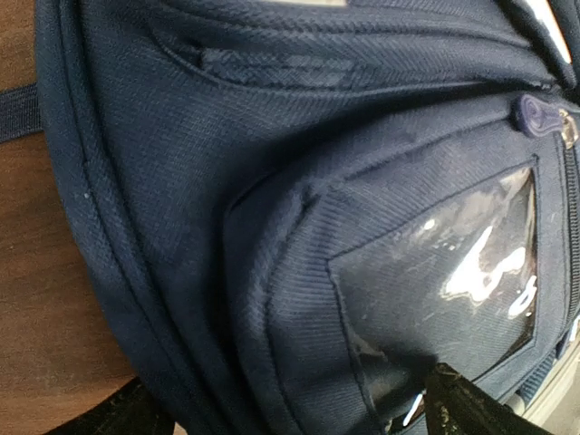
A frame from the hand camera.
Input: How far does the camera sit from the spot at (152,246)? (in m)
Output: Looks like 0.074 m.
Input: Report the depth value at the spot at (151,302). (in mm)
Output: About 75 mm from the camera.
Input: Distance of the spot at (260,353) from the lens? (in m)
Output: Depth: 0.073 m.
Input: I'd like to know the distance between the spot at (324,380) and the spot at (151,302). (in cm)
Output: They're about 5.3 cm apart.
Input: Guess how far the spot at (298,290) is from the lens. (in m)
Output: I'd say 0.073 m.
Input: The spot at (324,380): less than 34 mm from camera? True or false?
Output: False
